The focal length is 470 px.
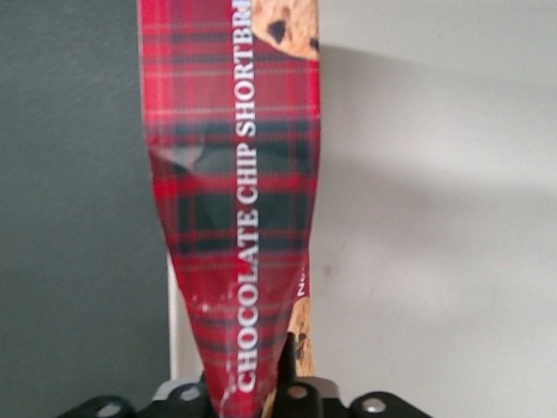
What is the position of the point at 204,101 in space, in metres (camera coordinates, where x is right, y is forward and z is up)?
(-0.015, 0.095, 0.022)

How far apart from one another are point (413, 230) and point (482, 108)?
0.215 ft

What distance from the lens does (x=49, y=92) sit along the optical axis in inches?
8.25

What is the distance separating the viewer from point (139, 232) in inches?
8.73

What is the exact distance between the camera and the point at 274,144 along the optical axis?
95 mm

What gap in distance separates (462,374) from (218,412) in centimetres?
17.8

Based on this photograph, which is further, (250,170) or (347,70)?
(347,70)

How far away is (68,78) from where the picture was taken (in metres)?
0.209

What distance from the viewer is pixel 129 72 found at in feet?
0.685

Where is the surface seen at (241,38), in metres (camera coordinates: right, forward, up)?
(-0.008, 0.095, 0.035)

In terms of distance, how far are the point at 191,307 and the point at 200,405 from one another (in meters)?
0.030

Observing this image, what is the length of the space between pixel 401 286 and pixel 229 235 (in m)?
0.154

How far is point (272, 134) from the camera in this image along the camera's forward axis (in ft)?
0.313

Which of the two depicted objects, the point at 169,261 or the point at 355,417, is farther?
the point at 169,261

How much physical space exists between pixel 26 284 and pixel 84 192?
0.178ft

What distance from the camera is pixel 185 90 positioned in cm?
9.5

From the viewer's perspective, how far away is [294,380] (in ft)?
0.407

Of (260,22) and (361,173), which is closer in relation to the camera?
(260,22)

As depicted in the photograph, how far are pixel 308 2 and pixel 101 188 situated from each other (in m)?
0.155

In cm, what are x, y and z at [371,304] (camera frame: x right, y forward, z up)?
(4.6, 22.9, -4.7)

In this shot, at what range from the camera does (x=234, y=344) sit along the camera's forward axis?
97 mm
